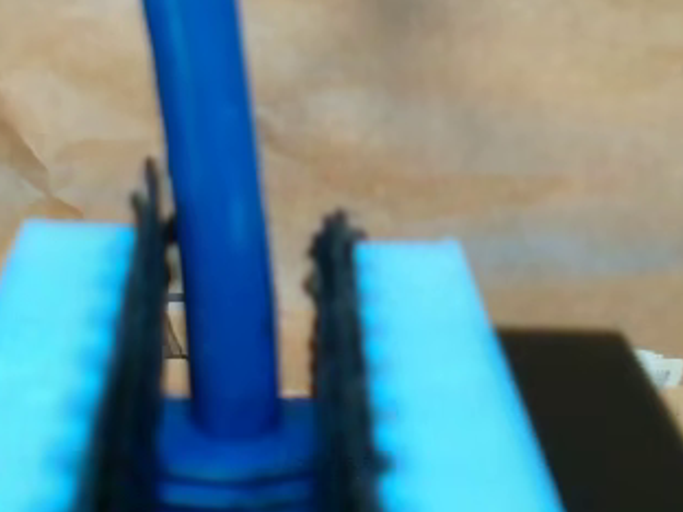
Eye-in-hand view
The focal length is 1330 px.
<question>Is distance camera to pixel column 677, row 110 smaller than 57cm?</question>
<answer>Yes</answer>
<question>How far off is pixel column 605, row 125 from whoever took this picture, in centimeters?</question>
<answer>About 45cm</answer>
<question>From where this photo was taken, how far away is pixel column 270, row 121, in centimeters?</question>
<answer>About 46cm</answer>
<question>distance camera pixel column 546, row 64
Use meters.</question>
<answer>About 0.44m</answer>
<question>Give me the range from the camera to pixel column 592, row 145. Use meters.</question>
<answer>About 0.46m</answer>
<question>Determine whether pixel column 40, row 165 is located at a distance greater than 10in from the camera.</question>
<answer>Yes</answer>
